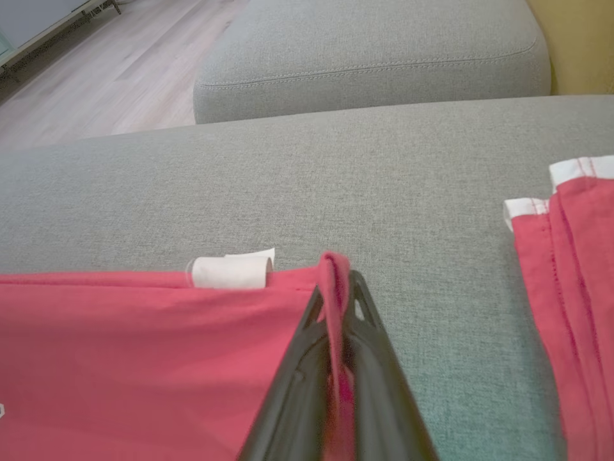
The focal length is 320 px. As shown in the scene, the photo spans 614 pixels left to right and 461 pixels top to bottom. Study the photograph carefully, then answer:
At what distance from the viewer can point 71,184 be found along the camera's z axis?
0.330m

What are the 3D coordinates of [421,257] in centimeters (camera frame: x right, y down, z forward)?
(6.6, 1.6, 17.8)

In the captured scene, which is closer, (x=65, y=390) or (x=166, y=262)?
(x=65, y=390)

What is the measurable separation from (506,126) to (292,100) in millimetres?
330

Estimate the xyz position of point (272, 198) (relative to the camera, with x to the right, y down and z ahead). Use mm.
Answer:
(-25, -23, 239)

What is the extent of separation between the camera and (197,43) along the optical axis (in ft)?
5.648

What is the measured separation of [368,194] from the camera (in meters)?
0.221

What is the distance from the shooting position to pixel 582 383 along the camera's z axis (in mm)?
93

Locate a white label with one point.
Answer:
(228, 272)

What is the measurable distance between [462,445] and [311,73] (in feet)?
1.593

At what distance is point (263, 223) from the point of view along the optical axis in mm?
224

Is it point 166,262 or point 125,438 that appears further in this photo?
point 166,262

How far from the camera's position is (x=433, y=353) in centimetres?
14.4

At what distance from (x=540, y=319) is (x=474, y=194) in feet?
0.350

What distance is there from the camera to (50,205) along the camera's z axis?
310 millimetres

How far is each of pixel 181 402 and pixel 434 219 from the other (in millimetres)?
169

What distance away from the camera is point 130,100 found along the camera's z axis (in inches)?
56.77

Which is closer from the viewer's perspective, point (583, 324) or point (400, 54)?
point (583, 324)
